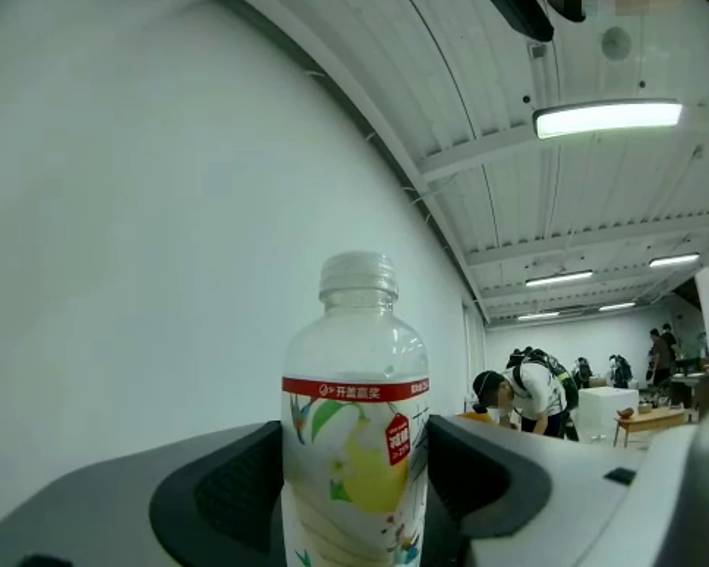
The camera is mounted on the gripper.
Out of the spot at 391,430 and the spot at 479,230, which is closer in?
spot at 391,430
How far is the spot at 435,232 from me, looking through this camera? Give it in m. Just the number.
2.68
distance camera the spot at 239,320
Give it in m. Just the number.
0.55
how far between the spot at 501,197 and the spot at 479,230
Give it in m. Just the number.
0.65
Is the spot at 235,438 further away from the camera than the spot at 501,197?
No.
